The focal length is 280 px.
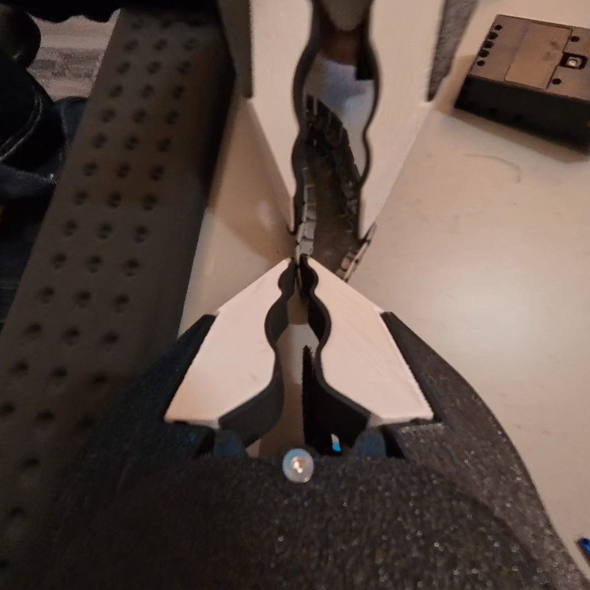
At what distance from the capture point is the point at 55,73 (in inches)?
46.28

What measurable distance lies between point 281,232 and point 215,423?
14.3cm

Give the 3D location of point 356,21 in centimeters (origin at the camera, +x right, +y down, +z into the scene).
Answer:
(2.8, -12.5, 12.2)

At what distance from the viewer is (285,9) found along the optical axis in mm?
102

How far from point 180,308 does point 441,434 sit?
0.509 ft

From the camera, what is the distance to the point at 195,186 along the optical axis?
184 millimetres

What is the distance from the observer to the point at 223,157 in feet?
0.665

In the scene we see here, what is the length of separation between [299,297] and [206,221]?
0.085m

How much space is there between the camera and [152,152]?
0.181 m

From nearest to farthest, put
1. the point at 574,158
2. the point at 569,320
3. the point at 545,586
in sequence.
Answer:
the point at 545,586, the point at 569,320, the point at 574,158

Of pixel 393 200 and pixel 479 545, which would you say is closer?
pixel 479 545

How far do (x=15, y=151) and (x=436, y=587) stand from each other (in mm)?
365

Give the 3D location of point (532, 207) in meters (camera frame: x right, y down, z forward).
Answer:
(0.158, -0.059, 0.179)

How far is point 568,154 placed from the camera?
0.185 m

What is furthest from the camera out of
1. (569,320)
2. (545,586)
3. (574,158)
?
(574,158)

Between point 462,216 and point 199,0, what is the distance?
25.5cm

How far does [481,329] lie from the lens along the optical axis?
165mm

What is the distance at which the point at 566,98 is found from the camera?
16.1 cm

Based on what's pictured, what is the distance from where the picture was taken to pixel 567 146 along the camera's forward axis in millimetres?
186

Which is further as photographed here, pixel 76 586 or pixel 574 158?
pixel 574 158

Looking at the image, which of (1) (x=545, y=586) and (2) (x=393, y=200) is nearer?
(1) (x=545, y=586)

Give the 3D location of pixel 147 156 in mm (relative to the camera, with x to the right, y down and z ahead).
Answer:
(-96, -92, 181)

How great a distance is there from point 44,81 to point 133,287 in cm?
163.8
